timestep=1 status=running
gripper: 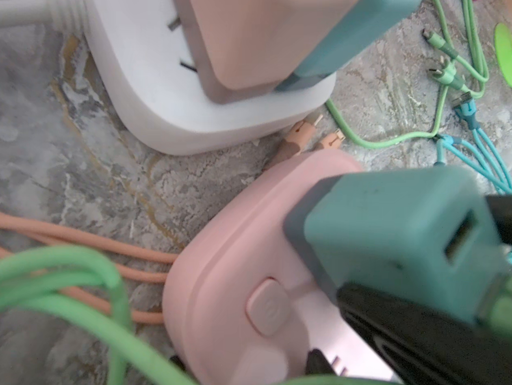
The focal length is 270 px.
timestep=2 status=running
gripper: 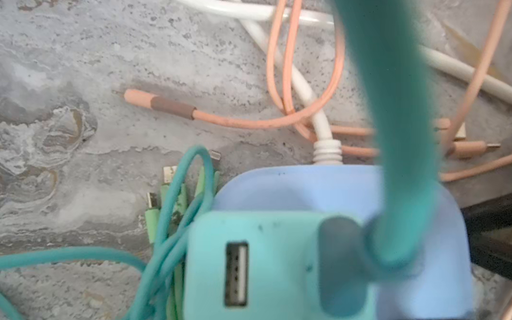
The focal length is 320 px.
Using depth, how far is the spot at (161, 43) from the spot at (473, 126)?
about 0.151 m
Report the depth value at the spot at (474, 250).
about 0.126 m
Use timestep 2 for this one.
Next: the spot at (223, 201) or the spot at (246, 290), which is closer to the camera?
the spot at (246, 290)
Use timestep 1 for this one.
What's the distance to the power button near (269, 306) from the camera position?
about 0.086 m
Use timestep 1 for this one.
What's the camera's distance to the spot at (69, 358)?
about 0.085 m
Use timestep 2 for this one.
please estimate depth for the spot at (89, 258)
about 0.146 m
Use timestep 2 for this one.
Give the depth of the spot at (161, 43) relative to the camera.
about 0.157 m
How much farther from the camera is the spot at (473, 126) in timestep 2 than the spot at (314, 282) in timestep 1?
0.047 m
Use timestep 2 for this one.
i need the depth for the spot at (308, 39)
about 0.154 m
